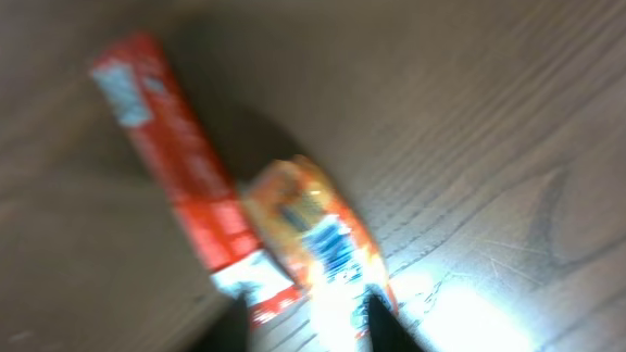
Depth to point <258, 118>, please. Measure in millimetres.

179 millimetres

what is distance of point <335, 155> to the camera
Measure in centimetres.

18.0 centimetres

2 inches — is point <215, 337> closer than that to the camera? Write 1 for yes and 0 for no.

0

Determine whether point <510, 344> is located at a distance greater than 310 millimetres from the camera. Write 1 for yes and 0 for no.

0

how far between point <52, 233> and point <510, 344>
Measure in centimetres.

24.8 centimetres

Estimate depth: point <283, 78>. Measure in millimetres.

177 millimetres

